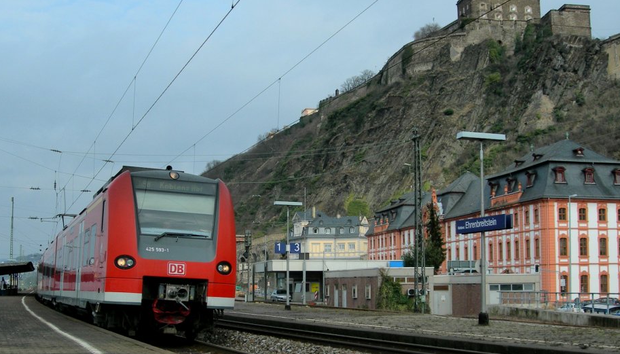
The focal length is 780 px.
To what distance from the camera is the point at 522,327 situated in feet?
77.4

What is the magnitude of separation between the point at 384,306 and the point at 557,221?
22.5m

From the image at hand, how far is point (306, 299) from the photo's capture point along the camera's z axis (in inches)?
2937

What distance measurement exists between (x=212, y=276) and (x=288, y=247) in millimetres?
30802

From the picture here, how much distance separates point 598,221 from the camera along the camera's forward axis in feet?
213

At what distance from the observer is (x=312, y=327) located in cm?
2190

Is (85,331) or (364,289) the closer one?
(85,331)

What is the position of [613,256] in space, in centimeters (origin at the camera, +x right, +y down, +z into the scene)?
(2519, 660, 6458)

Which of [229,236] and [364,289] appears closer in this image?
[229,236]

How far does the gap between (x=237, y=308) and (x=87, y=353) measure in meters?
29.2

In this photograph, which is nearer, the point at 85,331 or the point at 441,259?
the point at 85,331

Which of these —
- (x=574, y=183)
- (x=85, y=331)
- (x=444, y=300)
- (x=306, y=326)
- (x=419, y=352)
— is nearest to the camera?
(x=419, y=352)

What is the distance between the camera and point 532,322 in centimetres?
2745

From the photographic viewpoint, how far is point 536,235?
6516 cm

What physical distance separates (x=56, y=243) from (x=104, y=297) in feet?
52.8

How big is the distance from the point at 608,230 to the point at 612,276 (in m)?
3.86

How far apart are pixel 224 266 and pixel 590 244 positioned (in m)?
54.7

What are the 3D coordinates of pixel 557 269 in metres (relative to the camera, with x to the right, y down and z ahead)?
(20.03, 7.48, 63.07)

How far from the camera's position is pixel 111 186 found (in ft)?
53.7

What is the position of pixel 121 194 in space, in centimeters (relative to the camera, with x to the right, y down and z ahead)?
(-383, 36, 1585)

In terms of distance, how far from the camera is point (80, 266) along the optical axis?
64.0 feet

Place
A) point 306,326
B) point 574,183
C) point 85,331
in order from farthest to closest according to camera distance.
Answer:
point 574,183 > point 306,326 > point 85,331

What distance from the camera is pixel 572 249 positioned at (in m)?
63.3
